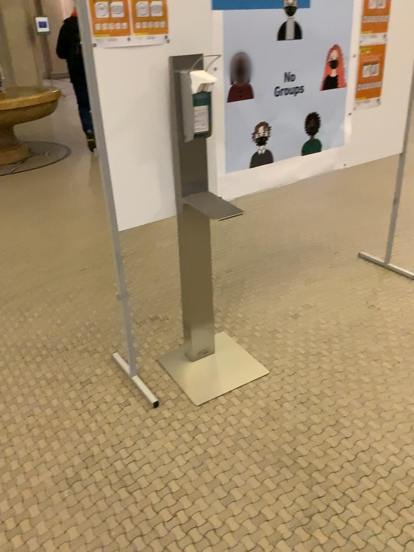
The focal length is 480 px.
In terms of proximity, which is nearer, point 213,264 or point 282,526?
point 282,526

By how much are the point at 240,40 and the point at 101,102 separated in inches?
25.5

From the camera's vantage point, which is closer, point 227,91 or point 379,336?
point 227,91

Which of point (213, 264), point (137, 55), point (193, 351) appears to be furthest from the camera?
point (213, 264)

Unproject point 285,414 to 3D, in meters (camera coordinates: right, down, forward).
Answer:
(0.32, 0.57, 1.98)

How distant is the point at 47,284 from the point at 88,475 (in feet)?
5.28

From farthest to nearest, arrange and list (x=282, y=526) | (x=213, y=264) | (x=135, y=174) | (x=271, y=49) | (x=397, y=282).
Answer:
(x=213, y=264) > (x=397, y=282) > (x=271, y=49) > (x=135, y=174) > (x=282, y=526)

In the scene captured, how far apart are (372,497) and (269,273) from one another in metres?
1.66

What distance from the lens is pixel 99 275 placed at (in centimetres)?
316

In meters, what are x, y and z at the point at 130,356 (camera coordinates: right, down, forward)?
(-0.37, 0.38, 2.28)

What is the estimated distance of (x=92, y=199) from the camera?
4.60 m

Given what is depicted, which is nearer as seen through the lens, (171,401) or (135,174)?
(135,174)

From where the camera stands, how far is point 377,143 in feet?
8.58

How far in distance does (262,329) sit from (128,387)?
78 cm

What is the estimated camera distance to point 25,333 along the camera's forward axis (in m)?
2.58

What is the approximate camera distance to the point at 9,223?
409 centimetres

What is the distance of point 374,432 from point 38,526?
1258 millimetres

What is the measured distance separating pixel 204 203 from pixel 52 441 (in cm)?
113

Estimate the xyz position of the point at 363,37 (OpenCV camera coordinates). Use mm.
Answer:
(759, -1152, 2285)

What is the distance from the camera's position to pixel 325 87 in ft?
7.35

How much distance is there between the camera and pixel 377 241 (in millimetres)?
3468

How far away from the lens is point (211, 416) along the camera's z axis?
1978mm

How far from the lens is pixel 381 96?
2505mm
